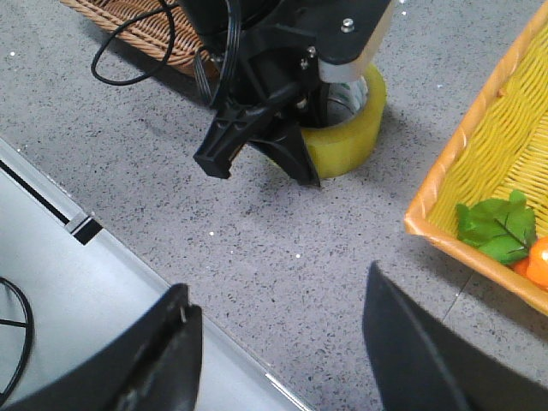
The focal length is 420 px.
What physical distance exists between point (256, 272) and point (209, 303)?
0.042 metres

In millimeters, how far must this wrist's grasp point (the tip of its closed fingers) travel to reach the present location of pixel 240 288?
208

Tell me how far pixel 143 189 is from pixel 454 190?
0.251 m

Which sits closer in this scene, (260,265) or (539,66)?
(260,265)

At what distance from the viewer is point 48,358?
119.3 centimetres

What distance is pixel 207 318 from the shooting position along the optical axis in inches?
12.22

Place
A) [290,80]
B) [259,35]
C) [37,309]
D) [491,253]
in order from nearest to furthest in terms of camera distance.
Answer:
[259,35]
[290,80]
[491,253]
[37,309]

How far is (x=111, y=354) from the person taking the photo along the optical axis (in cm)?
7.9

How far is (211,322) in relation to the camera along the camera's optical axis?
30.9 centimetres

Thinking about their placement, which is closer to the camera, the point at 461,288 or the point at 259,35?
the point at 259,35

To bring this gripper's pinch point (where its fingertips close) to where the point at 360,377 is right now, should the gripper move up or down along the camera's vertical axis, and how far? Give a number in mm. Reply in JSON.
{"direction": "down", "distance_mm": 88}

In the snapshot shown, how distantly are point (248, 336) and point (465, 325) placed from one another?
150 millimetres

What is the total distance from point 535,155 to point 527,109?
39 mm

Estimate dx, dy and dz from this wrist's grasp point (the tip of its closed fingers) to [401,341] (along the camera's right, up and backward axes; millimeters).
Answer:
(23, 2, 30)

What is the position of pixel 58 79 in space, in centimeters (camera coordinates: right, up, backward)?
(-22.7, 12.4, -45.3)

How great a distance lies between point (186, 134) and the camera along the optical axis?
0.400 m

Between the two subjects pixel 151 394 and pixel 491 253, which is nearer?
pixel 151 394

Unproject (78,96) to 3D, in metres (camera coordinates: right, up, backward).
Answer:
(-0.199, 0.102, -0.438)

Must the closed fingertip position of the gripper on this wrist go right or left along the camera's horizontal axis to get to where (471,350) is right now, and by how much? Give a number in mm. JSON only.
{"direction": "right", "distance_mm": 33}

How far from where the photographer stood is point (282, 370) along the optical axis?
11.32 inches

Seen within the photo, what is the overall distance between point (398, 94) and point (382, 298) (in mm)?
340

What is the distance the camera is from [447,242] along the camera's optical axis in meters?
0.247

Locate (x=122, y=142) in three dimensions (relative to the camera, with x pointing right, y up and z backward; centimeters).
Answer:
(-14.1, 5.0, -40.1)

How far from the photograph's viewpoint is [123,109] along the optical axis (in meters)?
0.423

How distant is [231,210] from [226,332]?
0.327ft

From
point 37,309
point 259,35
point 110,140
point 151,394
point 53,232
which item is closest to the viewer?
point 151,394

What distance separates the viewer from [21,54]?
18.91 inches
